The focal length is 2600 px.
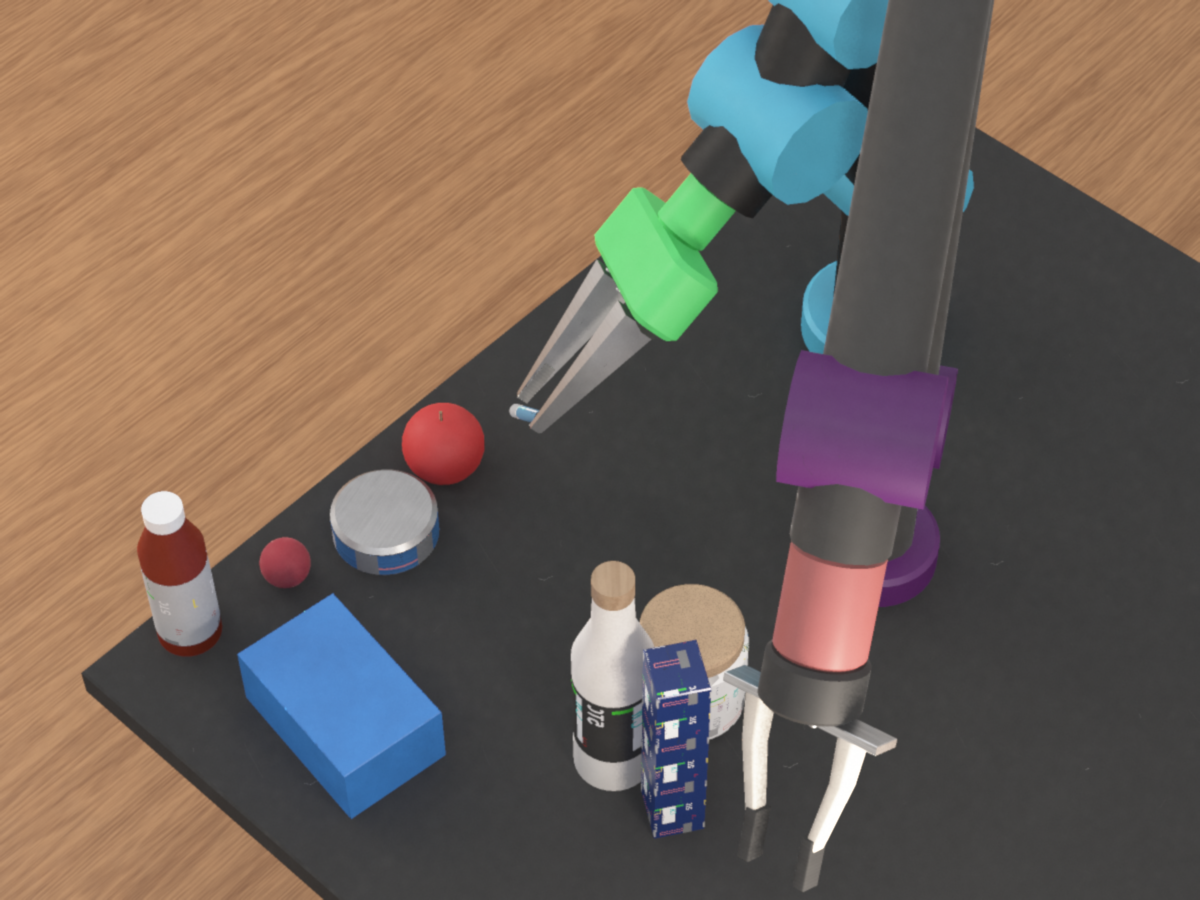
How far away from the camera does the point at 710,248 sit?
7.476 ft

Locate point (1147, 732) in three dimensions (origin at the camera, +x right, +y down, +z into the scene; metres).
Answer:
(0.414, 0.214, 1.971)

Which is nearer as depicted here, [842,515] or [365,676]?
[842,515]

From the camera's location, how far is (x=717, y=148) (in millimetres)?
1879

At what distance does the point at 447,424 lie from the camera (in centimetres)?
208.0

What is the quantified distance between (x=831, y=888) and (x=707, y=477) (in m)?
0.385

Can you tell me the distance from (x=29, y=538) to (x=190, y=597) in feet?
3.264

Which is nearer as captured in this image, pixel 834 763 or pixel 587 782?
pixel 834 763

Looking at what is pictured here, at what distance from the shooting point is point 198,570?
1.946 metres

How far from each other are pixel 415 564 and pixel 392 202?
1223 mm

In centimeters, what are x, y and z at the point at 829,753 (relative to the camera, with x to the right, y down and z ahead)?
(17.3, 22.8, 196.1)

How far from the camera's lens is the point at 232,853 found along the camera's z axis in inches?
104.46

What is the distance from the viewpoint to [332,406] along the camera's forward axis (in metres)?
3.014

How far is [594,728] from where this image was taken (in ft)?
6.166

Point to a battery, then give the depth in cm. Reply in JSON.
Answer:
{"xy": [523, 412], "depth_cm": 196.8}

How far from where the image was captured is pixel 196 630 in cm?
199.4

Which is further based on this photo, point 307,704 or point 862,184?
point 307,704

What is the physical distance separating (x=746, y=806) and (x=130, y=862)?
4.093 ft
